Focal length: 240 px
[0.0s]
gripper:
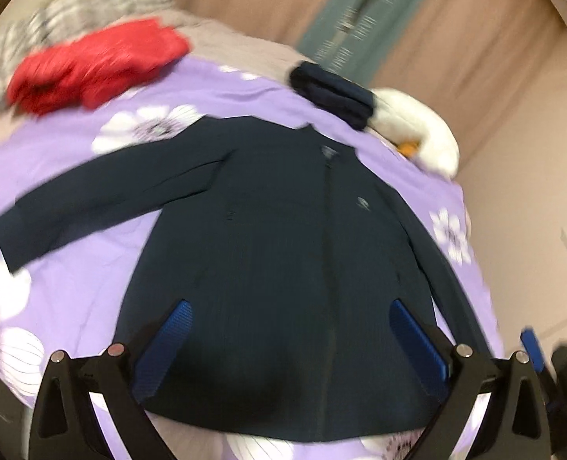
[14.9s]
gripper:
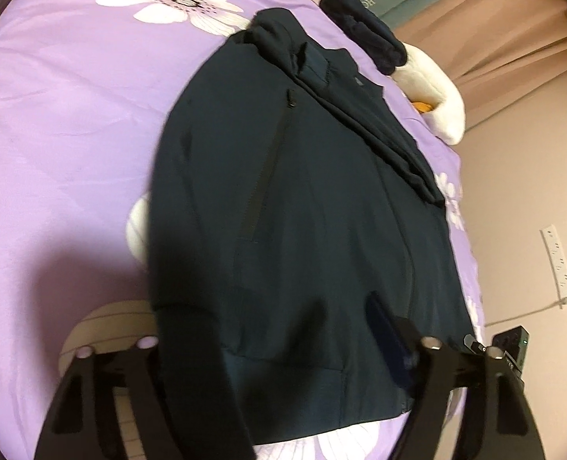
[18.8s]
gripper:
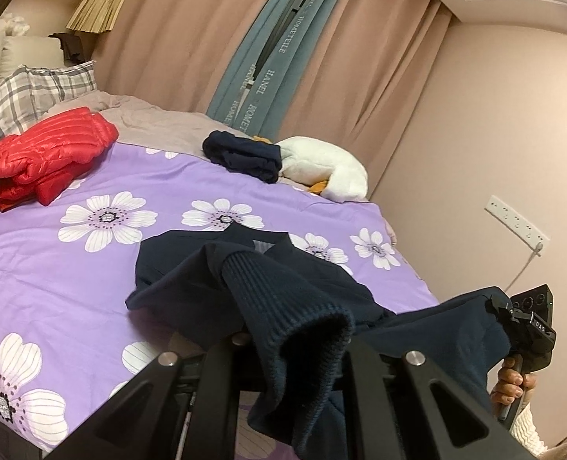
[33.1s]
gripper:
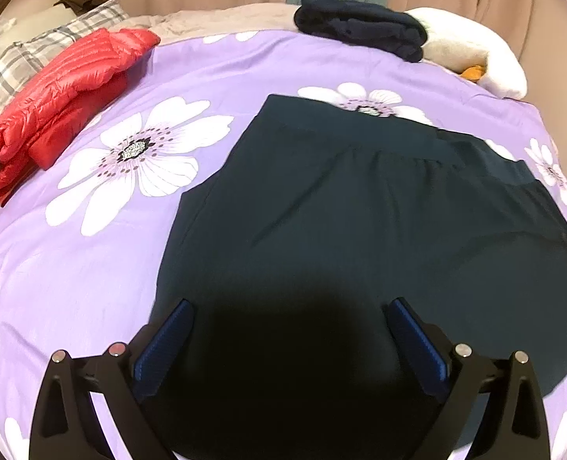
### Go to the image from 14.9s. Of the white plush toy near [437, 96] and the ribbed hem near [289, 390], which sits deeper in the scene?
The white plush toy.

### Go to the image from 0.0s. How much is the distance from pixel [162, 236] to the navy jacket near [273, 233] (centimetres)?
14.7 cm.

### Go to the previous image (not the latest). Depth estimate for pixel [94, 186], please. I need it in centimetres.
52.9 cm.

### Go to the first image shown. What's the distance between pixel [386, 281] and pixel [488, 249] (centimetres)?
117.6 cm.

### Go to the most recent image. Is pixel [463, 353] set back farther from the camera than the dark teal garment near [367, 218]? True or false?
False.

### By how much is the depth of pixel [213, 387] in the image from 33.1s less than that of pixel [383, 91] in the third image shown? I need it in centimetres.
132.0 cm.

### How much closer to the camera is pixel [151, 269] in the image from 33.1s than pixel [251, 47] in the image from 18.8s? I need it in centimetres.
94.4 cm.

